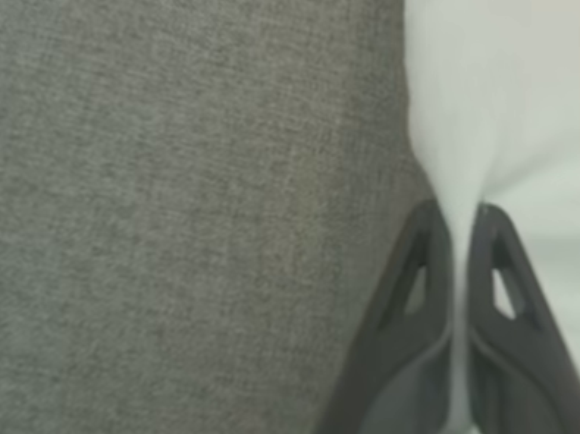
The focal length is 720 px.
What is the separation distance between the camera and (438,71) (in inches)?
5.63

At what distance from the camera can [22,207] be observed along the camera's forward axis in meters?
0.137

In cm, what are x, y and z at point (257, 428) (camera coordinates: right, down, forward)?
(-0.5, 3.8, 13.3)

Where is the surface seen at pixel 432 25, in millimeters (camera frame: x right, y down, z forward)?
(30, -41, 148)

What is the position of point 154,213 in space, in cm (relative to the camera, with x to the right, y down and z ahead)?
(-2.4, -0.1, 14.0)

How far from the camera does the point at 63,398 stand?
0.130 m

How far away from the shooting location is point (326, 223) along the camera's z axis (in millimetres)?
143

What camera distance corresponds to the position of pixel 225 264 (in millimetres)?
139

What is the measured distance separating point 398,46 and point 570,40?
4.1 cm

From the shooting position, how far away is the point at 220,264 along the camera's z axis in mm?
139

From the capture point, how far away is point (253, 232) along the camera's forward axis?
0.141 metres

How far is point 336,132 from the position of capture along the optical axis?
0.489ft

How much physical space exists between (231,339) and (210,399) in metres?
0.011

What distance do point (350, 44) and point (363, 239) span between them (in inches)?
1.74

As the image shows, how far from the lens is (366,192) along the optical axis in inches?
5.75
